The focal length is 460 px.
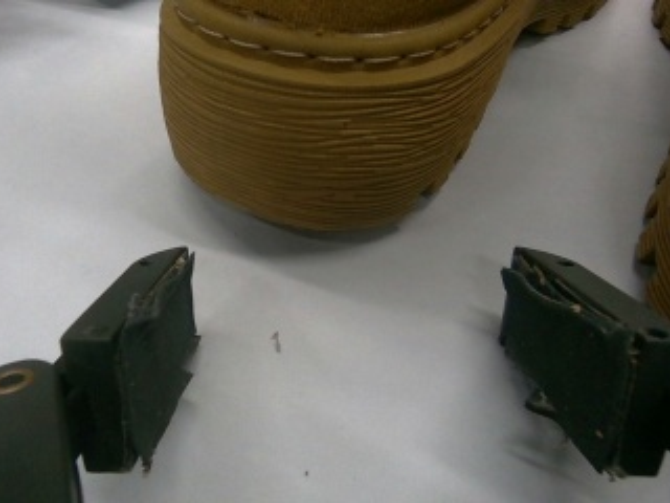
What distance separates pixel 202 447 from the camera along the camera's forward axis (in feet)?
0.300

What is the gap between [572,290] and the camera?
7.7cm

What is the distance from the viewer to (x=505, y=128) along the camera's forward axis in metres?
0.157

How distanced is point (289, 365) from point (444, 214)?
6.3cm

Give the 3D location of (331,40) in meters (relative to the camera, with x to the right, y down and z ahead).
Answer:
(-0.001, -0.040, 0.087)

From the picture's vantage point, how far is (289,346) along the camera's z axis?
0.347ft

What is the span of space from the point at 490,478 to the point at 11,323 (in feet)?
0.371

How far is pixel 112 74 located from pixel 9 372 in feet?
0.483

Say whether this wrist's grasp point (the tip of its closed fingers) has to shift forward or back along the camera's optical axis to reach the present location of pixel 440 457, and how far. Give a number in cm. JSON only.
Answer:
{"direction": "back", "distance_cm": 2.0}

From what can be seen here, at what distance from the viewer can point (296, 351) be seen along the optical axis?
0.105 meters

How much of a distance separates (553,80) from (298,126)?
0.422 feet

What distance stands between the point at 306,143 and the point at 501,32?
53 millimetres

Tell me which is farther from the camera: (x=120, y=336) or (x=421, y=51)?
(x=421, y=51)

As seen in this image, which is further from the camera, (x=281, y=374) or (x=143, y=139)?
(x=143, y=139)

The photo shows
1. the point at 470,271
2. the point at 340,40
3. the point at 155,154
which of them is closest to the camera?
the point at 340,40

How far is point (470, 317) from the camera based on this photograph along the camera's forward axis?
0.113 metres

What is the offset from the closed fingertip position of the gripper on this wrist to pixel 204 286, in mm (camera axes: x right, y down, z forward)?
(-36, 2, 2)

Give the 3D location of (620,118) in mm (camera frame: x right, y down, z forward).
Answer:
(99, -46, 163)

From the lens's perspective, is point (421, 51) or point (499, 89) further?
point (499, 89)

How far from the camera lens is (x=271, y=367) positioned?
10.3 centimetres

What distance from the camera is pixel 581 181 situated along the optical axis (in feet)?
0.469

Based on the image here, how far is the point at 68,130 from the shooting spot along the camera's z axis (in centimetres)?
15.0

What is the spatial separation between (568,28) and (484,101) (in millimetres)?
121

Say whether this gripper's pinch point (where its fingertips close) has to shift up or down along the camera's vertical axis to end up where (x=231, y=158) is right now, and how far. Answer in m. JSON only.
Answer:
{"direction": "up", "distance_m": 0.028}

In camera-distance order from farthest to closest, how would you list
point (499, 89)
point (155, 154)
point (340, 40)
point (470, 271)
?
point (499, 89) > point (155, 154) > point (470, 271) > point (340, 40)

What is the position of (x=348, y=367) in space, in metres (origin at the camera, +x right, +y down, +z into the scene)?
(0.003, 0.026, 0.104)

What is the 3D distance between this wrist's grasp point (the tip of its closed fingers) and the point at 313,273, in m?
0.010
